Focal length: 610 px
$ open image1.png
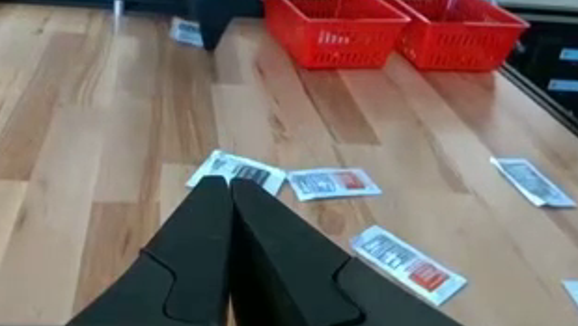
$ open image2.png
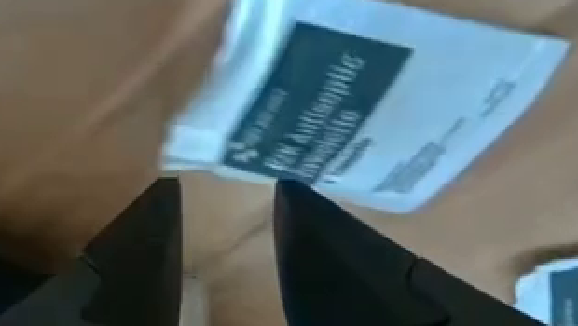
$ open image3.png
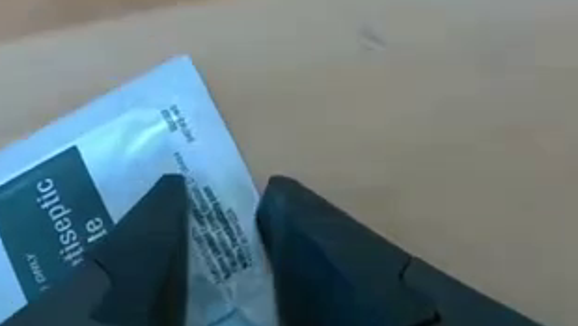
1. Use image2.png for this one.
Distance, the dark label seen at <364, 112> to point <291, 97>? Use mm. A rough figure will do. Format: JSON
{"result_mm": 12}
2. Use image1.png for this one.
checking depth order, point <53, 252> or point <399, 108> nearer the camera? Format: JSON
{"result": "point <53, 252>"}
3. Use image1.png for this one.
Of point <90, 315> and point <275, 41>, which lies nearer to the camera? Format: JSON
{"result": "point <90, 315>"}
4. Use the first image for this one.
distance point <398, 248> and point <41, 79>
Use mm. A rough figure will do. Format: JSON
{"result_mm": 337}
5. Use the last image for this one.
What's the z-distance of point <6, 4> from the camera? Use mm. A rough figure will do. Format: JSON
{"result_mm": 87}
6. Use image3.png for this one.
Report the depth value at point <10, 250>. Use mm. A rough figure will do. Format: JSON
{"result_mm": 83}
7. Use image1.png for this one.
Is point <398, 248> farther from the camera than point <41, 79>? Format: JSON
{"result": false}
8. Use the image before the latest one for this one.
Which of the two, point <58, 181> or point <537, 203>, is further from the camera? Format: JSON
{"result": "point <537, 203>"}
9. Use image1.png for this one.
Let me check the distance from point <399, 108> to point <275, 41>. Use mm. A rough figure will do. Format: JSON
{"result_mm": 176}
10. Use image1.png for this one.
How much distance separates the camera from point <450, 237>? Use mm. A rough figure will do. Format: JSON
{"result_mm": 410}
